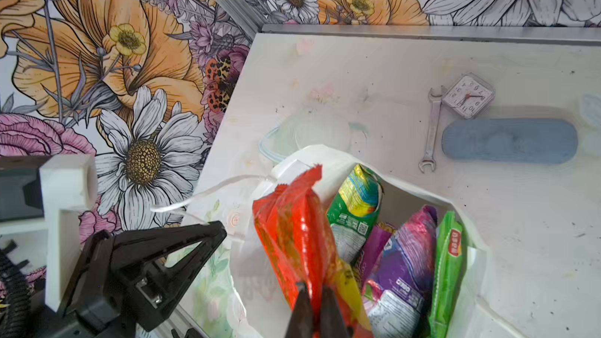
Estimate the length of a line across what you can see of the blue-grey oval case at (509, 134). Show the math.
Physical span ≈ 5.8 cm
Opposite edges: (509, 119), (509, 162)
Apparent span = 162 - 119 = 43 px
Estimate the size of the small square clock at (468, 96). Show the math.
Physical span ≈ 5.7 cm
Opposite edges: (456, 83), (481, 109)
Apparent span = sqrt((481 - 456)^2 + (109 - 83)^2) = 36 px
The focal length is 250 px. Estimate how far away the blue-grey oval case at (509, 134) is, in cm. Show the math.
Distance = focal length * physical span / apparent span = 250 * 5.8 / 43 = 33.7 cm
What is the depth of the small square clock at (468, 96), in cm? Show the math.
Distance = focal length * physical span / apparent span = 250 * 5.7 / 36 = 39.6 cm
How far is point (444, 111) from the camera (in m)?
0.437
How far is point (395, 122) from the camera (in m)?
0.477
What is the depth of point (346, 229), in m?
0.291
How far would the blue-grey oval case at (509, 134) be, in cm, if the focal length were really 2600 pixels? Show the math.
Distance = focal length * physical span / apparent span = 2600 * 5.8 / 43 = 350.7 cm
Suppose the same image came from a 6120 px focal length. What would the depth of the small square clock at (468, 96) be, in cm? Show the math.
Distance = focal length * physical span / apparent span = 6120 * 5.7 / 36 = 969.0 cm
